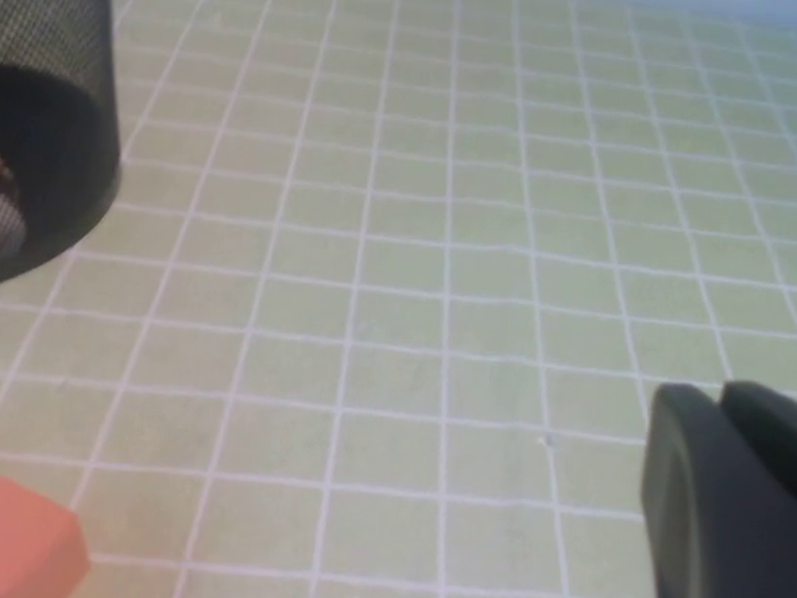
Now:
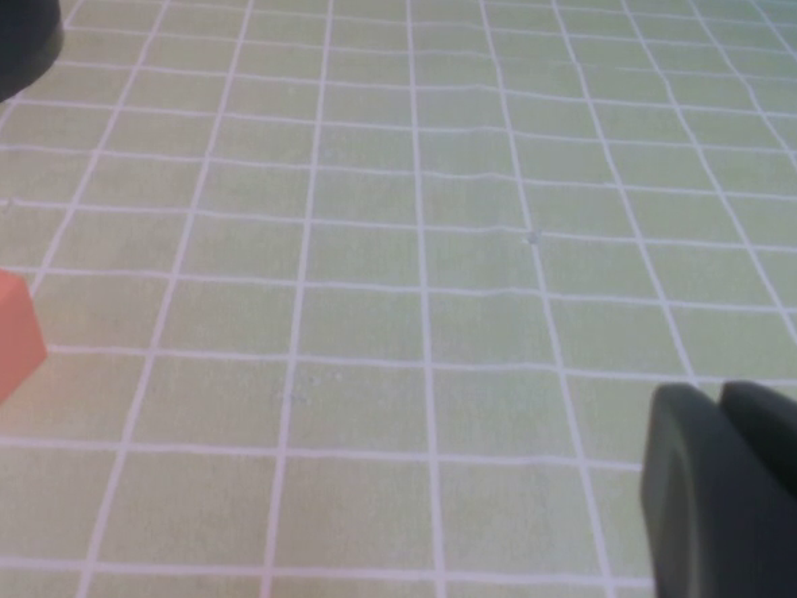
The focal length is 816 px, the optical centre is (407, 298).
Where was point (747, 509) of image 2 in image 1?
on the gripper
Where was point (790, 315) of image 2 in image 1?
out of view
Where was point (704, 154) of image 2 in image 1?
hidden
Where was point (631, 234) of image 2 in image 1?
hidden
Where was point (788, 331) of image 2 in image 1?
out of view
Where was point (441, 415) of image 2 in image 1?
out of view
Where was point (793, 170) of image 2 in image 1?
out of view
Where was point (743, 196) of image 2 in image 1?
hidden
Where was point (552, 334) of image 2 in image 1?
out of view
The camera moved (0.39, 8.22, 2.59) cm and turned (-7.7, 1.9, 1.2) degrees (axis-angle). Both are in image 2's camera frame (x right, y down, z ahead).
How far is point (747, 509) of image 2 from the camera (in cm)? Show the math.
In image 1: it moves with the camera, so can't triangulate
Depth by eye ≈ 8.0 cm
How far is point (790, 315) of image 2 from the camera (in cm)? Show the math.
In image 1: out of view, so can't triangulate
Depth by eye ≈ 32.5 cm
